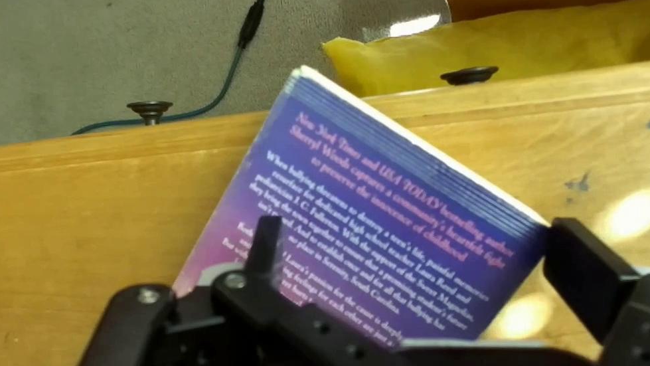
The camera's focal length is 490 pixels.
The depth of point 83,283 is 240 mm.
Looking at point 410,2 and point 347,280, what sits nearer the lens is point 347,280.
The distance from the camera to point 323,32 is 951 mm.
